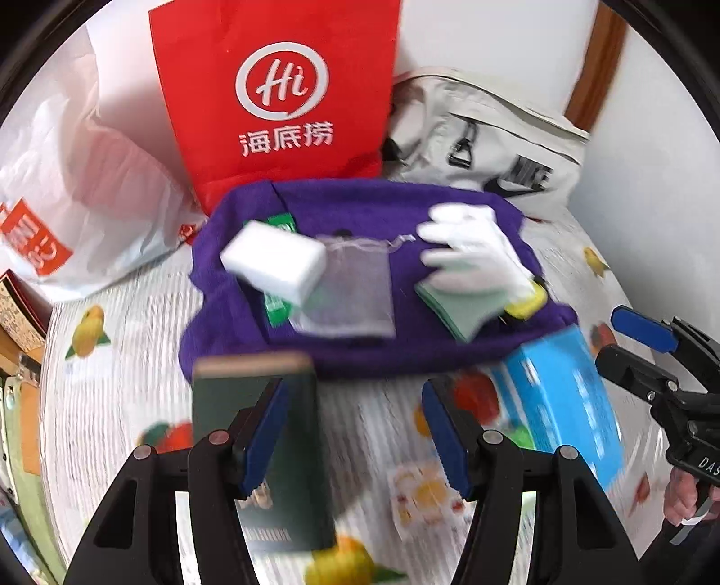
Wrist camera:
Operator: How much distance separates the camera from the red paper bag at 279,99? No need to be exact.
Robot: 8 in
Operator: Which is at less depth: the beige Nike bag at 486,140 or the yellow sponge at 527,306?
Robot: the yellow sponge
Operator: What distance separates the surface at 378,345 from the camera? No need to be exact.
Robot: 9 in
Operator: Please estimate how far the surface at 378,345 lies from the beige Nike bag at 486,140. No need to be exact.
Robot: 11 in
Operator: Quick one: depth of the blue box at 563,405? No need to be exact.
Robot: 6 in
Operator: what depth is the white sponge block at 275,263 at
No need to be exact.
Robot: 8 in
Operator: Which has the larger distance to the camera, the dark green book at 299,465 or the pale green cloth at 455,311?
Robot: the pale green cloth
